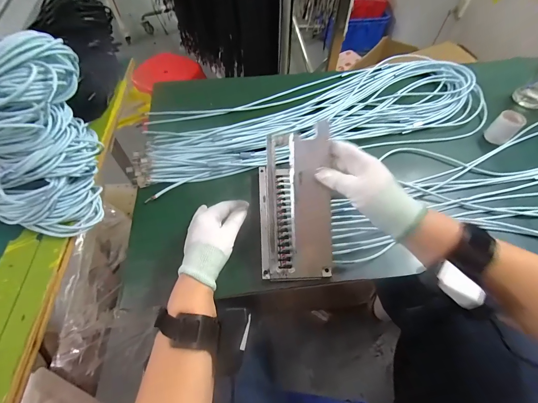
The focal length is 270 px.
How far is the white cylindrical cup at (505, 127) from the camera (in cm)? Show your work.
Opposite edges: (519, 113), (489, 143)
Real size ≈ 8.2 cm
Size in pixels = √((519 − 489)² + (143 − 113)²) = 42 px
Distance from the camera = focal length × real size / size in pixels = 270 × 8.2 / 42 = 52.7 cm
